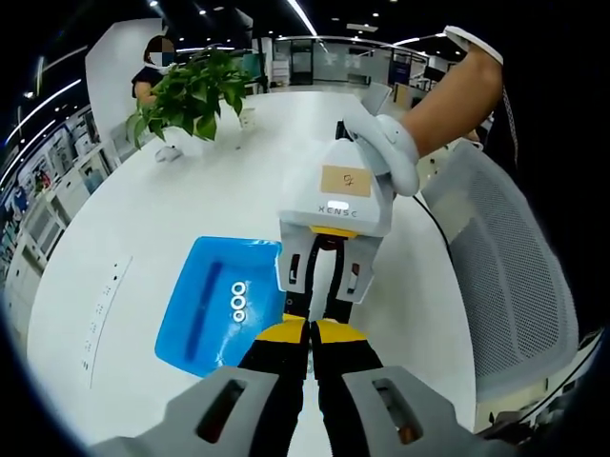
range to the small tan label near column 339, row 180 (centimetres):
10
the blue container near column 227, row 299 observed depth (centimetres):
23
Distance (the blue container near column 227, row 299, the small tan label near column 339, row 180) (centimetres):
22
